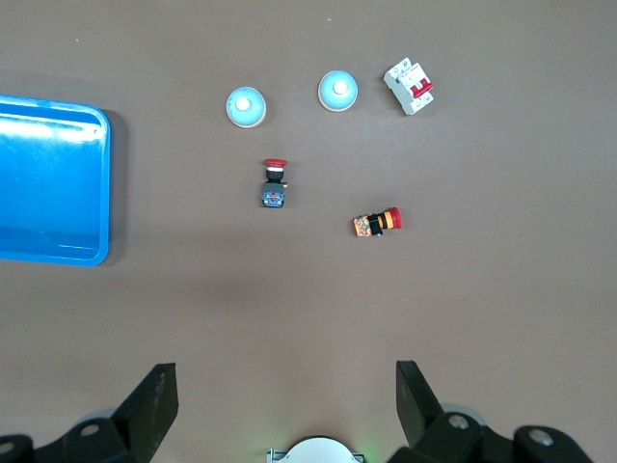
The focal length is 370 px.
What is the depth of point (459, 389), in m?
0.705
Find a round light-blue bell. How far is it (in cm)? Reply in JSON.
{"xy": [245, 101], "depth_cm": 57.4}
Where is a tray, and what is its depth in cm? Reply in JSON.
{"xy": [54, 144], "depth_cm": 61.3}
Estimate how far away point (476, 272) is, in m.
0.668
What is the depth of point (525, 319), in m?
0.685
